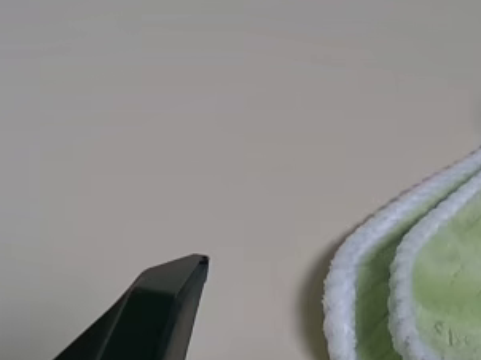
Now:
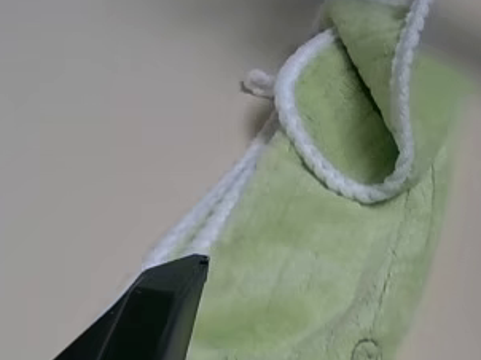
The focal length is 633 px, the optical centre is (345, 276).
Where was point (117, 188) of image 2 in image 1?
[373, 135]
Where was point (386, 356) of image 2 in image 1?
out of view
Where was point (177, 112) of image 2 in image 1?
[436, 85]
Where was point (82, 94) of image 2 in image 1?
[364, 39]
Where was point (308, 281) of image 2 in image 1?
out of view
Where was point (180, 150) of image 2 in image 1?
[431, 121]
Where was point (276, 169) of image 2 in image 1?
out of view
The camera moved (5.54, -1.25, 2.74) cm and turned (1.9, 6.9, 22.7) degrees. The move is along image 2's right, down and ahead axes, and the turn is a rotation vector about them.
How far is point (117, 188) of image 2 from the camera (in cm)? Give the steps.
Same point in image 1: (373, 135)
Lens distortion: small
Corrected for the turn = (373, 135) rotated by (-1.9, -6.9, -22.7) degrees = (246, 171)
Shift in x = 246 - 117 = 129 px
Pixels from centre = 246 - 345 = -99 px
Depth = (focal length * move right - pixels from centre * move ahead) / shift = (633 * 5.54 - (-99) * 2.74) / 129 = (3506.82 - (-271.26)) / 129 = 3778.08 / 129 = 29.3 cm
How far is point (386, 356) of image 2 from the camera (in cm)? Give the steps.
Same point in image 1: out of view, so can't triangulate
Depth: about 24.8 cm
